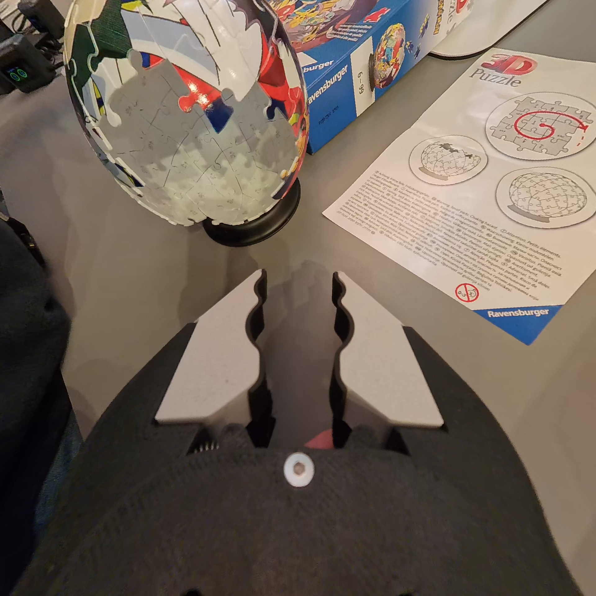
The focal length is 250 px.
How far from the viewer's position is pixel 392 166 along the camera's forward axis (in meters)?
0.193

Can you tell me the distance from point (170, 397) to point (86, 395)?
176 millimetres

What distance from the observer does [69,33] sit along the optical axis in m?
0.102

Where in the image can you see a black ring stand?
(258, 222)

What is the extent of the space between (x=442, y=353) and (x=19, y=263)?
327mm

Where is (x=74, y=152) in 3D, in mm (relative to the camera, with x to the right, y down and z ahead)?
(-297, -193, 333)

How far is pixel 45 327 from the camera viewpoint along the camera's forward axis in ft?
0.648

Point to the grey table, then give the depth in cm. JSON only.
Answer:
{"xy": [129, 258], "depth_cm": 22.9}

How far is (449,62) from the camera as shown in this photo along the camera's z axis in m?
0.219

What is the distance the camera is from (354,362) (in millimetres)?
78

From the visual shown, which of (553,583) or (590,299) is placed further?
(590,299)

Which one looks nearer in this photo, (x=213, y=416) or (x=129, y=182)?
(x=213, y=416)

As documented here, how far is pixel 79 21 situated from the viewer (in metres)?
0.098

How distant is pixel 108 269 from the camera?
0.230 m

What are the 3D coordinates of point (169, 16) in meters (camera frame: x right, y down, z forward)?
(-0.048, -0.105, 0.093)

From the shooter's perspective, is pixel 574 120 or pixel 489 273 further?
pixel 574 120

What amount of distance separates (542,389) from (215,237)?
226mm

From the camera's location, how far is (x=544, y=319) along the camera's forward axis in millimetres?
131
